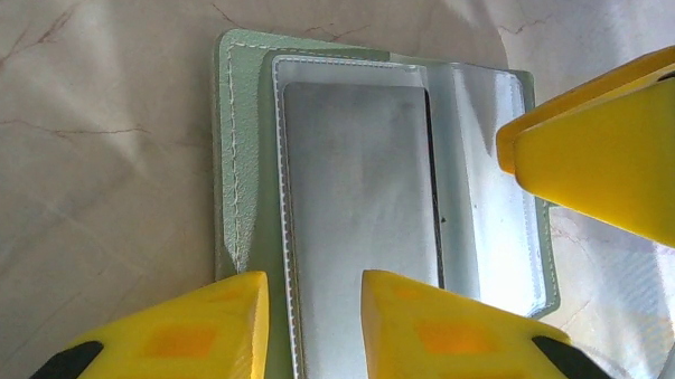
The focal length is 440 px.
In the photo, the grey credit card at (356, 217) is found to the right of the gripper.
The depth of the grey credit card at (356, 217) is 11.1 centimetres.
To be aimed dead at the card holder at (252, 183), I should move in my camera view up.
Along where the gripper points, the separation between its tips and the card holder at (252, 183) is 1.3 centimetres.
